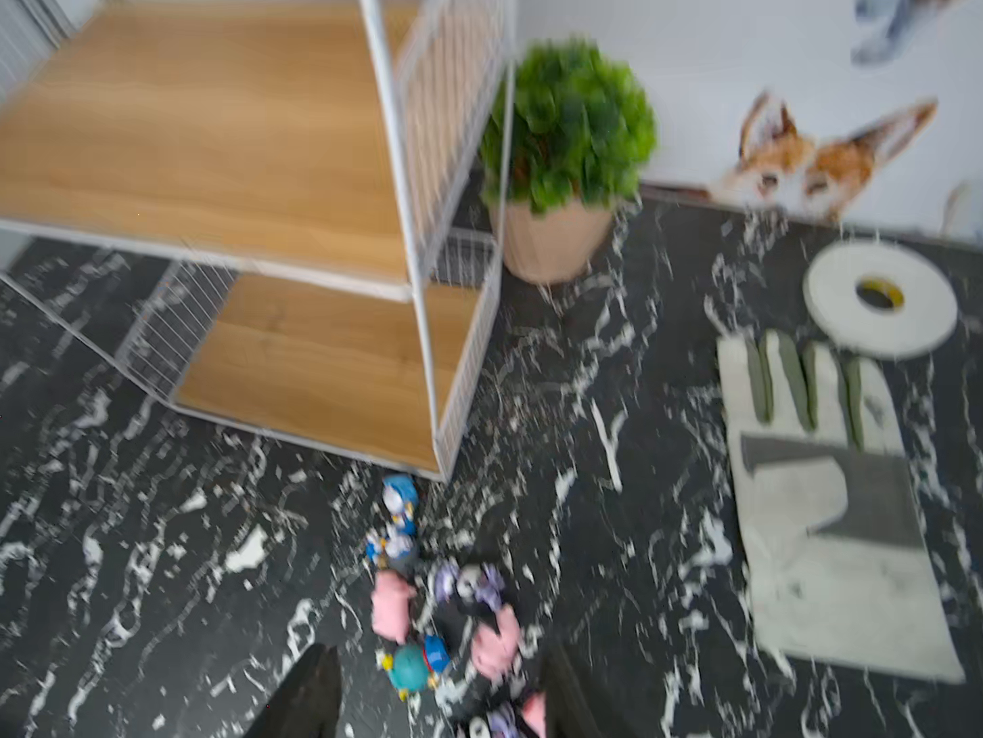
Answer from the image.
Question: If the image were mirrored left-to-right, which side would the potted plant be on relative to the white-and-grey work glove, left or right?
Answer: right

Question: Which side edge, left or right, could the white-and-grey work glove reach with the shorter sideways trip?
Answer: right

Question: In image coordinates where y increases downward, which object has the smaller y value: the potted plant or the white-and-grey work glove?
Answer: the potted plant

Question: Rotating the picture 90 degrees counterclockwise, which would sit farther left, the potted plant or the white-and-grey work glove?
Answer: the potted plant

